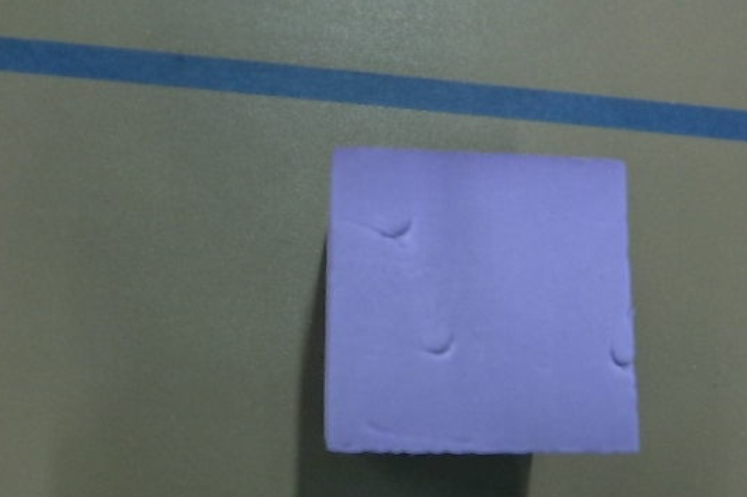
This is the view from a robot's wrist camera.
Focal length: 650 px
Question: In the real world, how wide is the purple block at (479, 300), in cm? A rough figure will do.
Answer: 6 cm

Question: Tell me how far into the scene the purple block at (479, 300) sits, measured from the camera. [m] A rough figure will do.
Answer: 0.13 m

